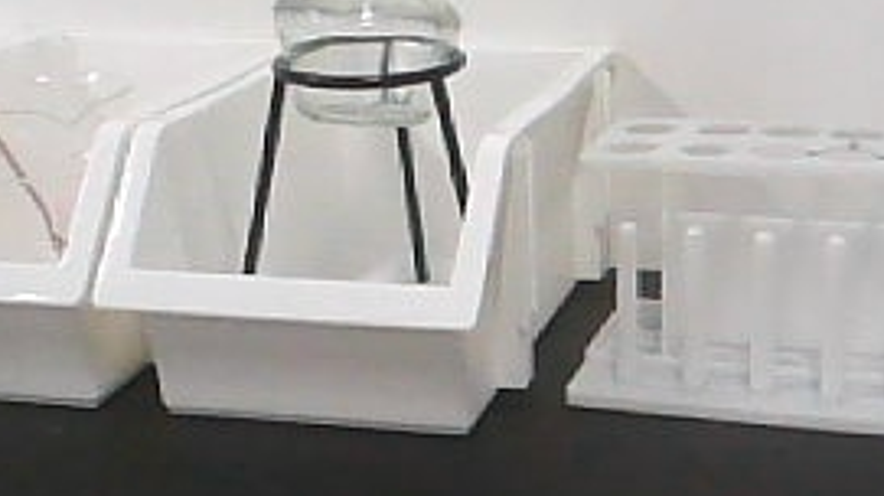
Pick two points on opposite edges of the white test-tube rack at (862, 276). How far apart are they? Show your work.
Physical size: about 12.9 cm
Endpoints: (852, 428), (872, 131)
Size in pixels = sqrt((872 - 852)^2 + (428 - 131)^2) = 298 px
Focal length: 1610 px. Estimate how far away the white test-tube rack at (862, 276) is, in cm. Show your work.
Depth = focal length * physical size / size in pixels = 1610 * 12.9 / 298 = 69.7 cm
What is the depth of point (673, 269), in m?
0.672
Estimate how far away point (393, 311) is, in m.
0.608
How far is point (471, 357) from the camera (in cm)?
63.1
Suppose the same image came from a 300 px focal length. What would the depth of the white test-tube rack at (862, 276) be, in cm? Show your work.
Depth = focal length * physical size / size in pixels = 300 * 12.9 / 298 = 13.0 cm
